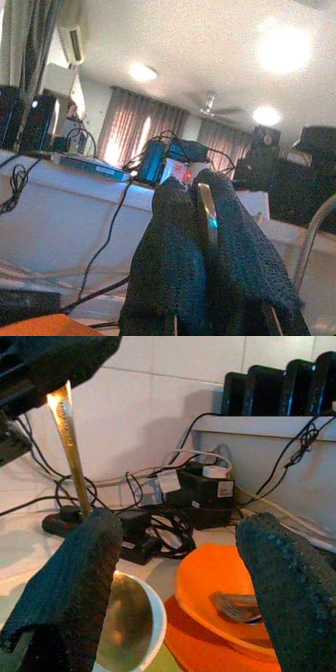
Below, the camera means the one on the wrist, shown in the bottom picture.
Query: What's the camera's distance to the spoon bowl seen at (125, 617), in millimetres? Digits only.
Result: 244
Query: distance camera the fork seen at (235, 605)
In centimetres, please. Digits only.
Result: 31.5
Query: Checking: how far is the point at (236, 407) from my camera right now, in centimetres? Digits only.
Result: 70.7
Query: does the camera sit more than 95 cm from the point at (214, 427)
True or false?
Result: false
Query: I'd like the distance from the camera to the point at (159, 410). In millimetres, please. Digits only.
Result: 710
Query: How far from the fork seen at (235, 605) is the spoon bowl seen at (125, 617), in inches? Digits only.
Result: 5.3
